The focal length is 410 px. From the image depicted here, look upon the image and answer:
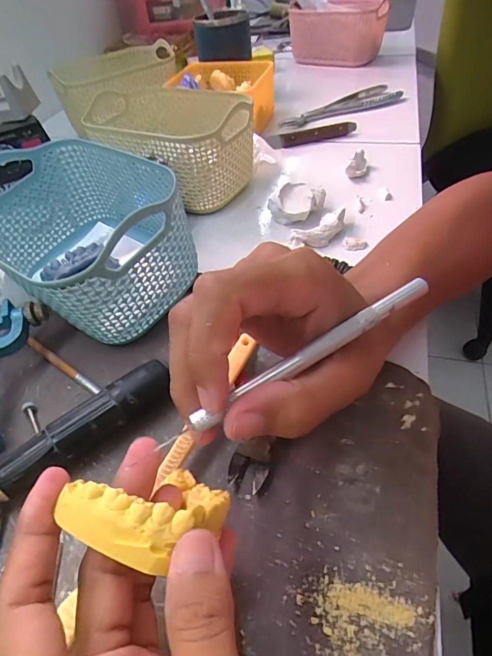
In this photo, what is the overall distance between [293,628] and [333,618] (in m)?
0.018

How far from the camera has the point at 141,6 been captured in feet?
2.777

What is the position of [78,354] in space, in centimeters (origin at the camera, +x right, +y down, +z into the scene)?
(-12.4, 1.9, 30.1)

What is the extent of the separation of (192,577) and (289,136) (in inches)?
20.22

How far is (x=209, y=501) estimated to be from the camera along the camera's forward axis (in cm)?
16.7

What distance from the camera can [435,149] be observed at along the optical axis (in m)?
1.271

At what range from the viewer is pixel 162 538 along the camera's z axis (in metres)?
0.137

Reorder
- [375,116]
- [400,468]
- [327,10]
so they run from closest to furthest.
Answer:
[400,468]
[375,116]
[327,10]

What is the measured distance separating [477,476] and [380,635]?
1.350 feet

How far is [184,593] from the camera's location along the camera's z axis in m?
0.124

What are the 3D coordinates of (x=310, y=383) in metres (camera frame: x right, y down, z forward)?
(0.025, 0.022, 0.159)

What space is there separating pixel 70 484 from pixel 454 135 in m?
1.477

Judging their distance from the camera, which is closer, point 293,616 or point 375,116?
point 293,616

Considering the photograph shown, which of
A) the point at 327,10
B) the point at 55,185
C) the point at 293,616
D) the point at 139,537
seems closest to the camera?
the point at 139,537

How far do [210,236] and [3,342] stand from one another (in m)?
0.207

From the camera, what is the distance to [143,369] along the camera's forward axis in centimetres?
25.0

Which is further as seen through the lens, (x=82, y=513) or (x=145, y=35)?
(x=145, y=35)

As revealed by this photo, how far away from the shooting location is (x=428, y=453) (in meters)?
0.229

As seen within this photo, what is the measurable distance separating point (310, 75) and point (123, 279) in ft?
2.393

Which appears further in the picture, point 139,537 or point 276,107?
point 276,107

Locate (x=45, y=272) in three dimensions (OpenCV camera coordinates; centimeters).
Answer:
(-16.1, -4.4, 32.8)

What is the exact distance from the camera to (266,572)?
0.631ft

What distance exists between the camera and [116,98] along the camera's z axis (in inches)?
18.21
